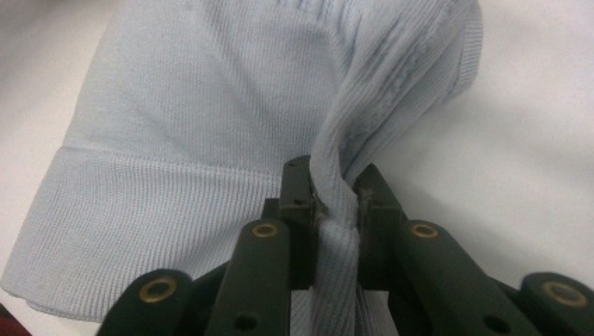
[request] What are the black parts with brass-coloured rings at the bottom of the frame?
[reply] They're the robot gripper's jaws and linkage.
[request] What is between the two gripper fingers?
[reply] a bunched fold of ribbed fabric
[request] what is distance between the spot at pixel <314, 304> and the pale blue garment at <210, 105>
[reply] It's about 3.8 in.
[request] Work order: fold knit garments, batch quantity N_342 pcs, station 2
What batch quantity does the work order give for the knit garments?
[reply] The batch quantity is N_342 pcs.
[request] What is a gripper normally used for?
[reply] grasping and holding objects
